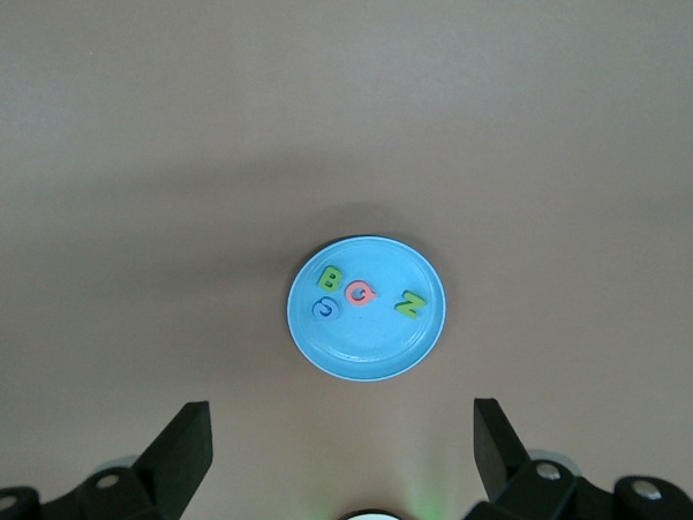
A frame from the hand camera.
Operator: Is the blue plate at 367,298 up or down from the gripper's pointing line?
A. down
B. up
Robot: A. down
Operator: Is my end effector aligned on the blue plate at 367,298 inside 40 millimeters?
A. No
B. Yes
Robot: A. No
